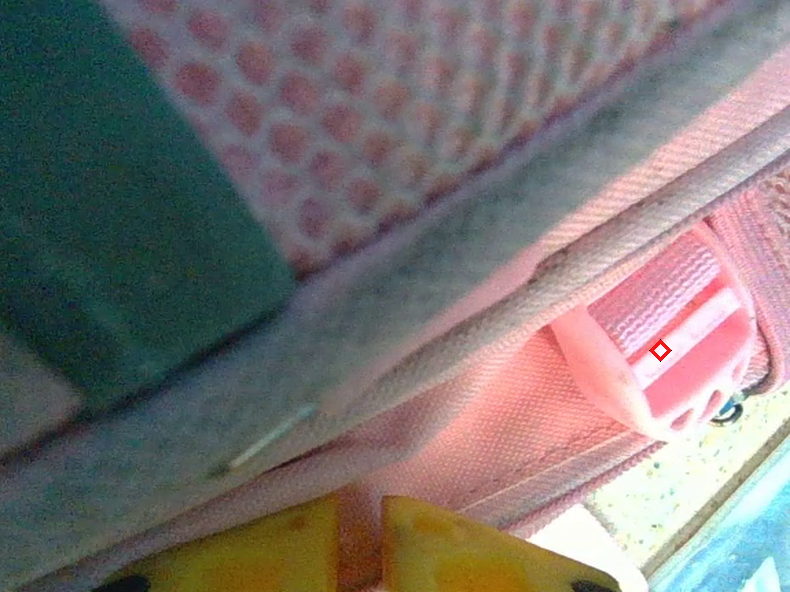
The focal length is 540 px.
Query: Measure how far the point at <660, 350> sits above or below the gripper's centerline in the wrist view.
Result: up by 3.2 centimeters
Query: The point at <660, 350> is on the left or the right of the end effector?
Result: right
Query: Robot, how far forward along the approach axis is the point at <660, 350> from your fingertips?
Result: roughly 0.6 centimeters
